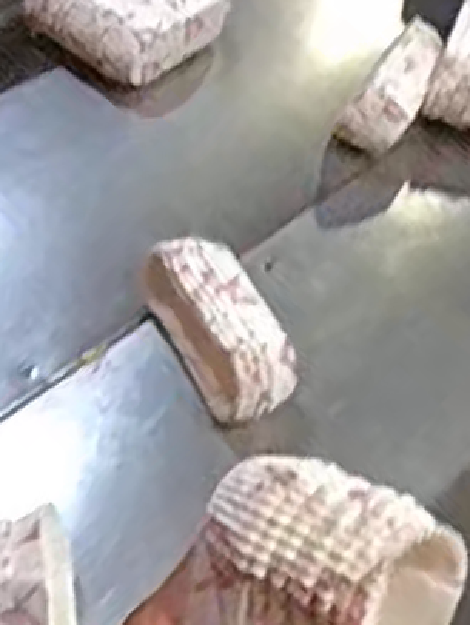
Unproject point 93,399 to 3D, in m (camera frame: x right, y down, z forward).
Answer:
(-0.108, 0.066, 0.785)

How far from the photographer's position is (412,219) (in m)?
0.937

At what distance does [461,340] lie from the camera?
845 mm

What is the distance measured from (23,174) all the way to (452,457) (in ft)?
1.442

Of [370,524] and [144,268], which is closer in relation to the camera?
[370,524]

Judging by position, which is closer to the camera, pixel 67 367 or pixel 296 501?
pixel 296 501

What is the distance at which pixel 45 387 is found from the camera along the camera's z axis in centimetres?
78.8

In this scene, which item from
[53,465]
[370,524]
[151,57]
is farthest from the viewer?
[151,57]

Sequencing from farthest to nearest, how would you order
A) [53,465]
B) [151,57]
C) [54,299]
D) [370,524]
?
1. [151,57]
2. [54,299]
3. [53,465]
4. [370,524]

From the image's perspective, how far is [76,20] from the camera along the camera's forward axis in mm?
967

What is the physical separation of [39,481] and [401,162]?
1.506ft

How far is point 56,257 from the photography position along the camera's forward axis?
862mm

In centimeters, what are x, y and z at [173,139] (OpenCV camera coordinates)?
(-5.8, -16.4, 95.6)

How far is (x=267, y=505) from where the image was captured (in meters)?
0.391

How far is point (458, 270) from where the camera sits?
0.897 m

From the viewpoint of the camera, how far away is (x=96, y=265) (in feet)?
2.818

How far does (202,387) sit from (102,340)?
107 millimetres

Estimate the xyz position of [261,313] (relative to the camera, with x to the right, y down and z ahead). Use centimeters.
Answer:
(1.9, 0.0, 76.6)

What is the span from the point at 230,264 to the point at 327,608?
1.548ft

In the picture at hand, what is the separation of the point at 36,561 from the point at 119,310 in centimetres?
25.9

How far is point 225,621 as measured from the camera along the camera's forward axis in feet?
1.316

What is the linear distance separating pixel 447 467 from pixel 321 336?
14.8cm

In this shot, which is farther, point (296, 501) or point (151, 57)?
point (151, 57)
